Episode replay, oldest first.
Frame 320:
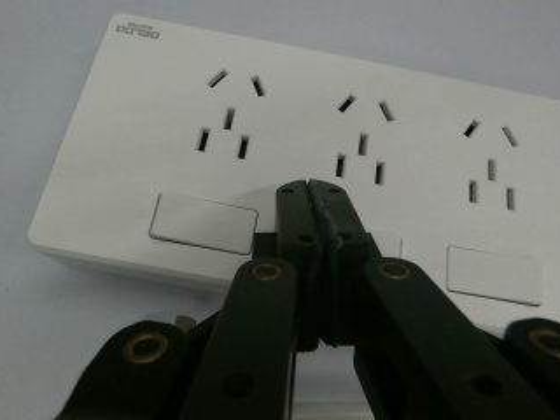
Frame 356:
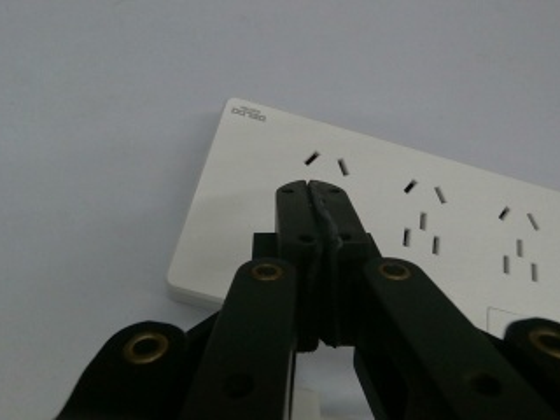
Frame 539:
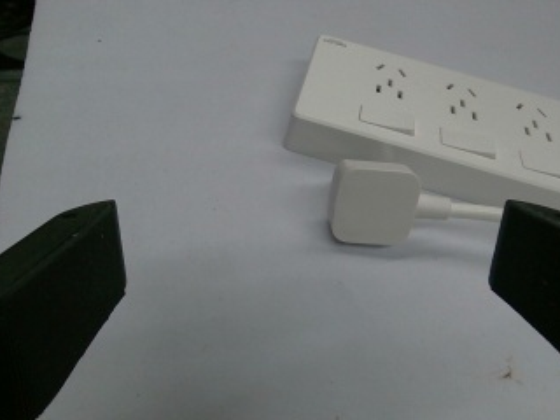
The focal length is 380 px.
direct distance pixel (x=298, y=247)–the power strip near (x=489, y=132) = 12.8 centimetres.
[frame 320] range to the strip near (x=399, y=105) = 13.0 centimetres.
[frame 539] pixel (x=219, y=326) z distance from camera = 15.0 centimetres.
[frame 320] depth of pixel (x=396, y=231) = 11.6 centimetres.
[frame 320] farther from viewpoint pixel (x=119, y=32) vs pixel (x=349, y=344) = Pixel (x=119, y=32).
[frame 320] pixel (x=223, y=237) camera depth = 11.1 centimetres.
